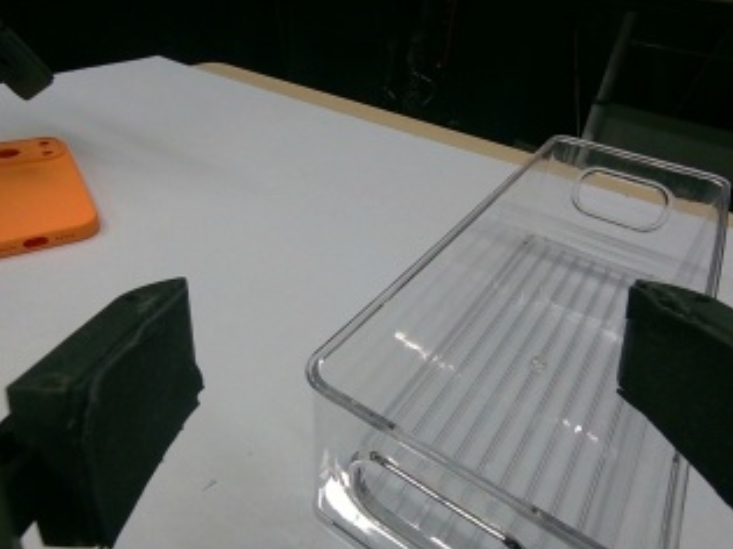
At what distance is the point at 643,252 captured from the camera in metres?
0.323

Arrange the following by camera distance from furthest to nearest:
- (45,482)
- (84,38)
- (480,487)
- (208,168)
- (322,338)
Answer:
(84,38)
(208,168)
(322,338)
(480,487)
(45,482)

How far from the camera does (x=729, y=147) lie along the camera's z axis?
55.86 inches

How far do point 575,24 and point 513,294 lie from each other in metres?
1.641

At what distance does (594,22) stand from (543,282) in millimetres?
1608

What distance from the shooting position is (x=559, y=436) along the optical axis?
224 millimetres

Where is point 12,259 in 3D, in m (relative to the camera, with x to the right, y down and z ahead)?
(-0.209, -0.009, 0.295)

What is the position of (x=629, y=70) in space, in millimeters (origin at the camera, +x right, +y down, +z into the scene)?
(821, -637, 1573)

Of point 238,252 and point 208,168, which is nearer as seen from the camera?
point 238,252

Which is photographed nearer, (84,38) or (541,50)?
(84,38)

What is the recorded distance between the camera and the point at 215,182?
0.393m

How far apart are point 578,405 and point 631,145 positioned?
156.3 centimetres

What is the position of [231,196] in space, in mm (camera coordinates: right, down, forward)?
(-101, -58, 377)

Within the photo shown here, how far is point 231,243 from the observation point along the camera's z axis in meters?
0.326

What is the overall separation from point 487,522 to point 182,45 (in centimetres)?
156.6

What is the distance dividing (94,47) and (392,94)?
979 mm

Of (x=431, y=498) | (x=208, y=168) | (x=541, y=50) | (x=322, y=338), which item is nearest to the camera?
(x=431, y=498)

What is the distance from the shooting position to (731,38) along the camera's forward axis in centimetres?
143.1

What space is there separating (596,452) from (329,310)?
0.481 ft

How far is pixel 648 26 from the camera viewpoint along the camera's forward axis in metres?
1.478

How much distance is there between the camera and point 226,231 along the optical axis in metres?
0.338

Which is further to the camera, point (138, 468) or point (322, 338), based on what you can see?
point (322, 338)

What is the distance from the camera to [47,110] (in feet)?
1.581
